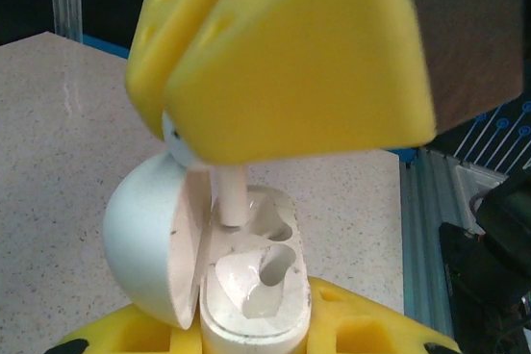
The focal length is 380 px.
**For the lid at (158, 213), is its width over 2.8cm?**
nope

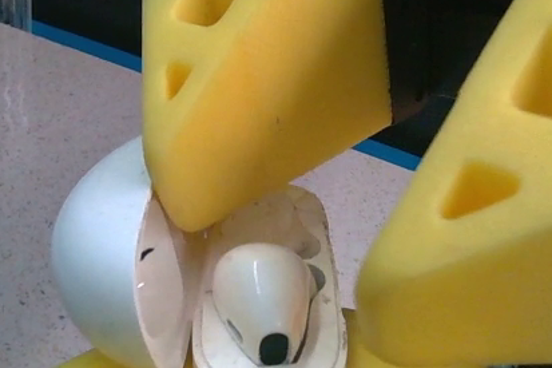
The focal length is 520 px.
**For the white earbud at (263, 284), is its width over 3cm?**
nope

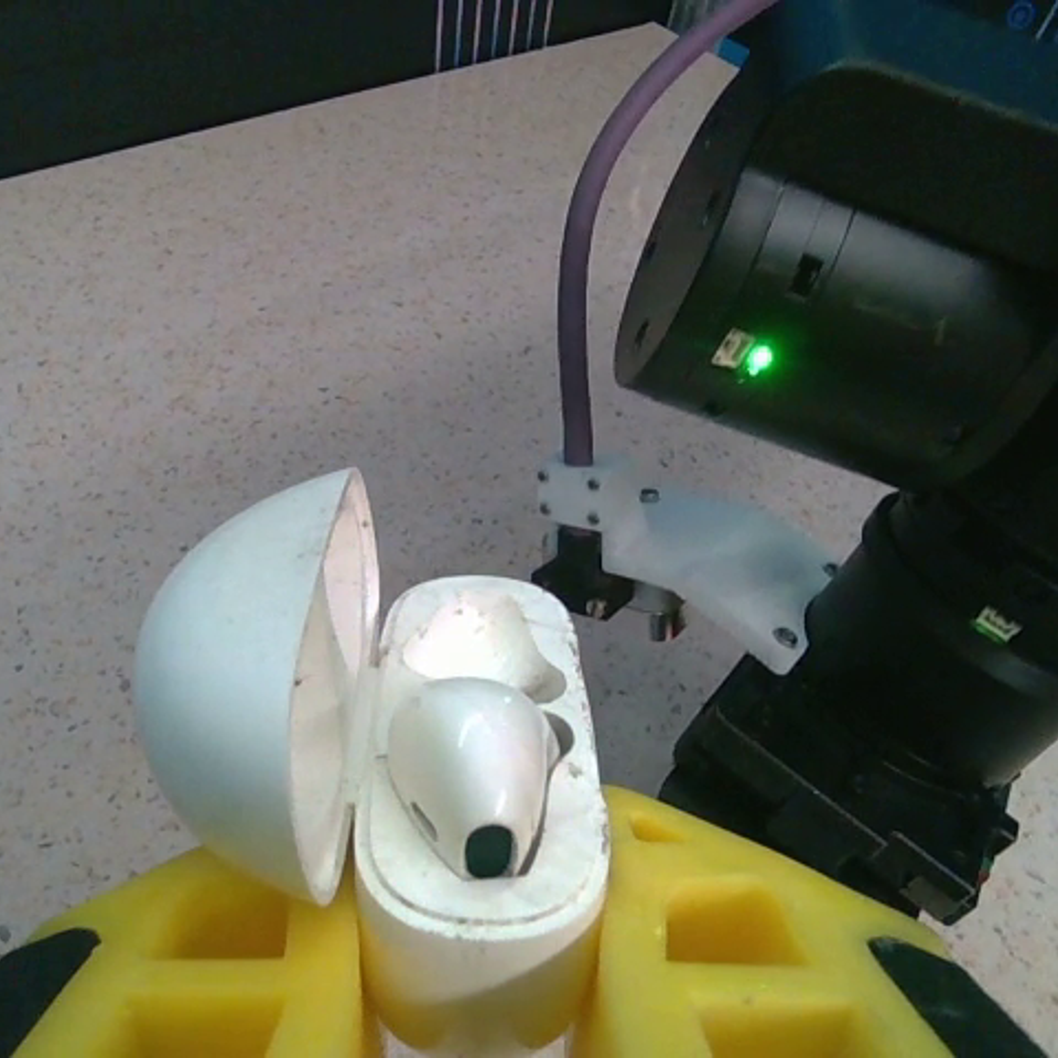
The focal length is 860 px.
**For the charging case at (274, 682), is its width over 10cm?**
nope

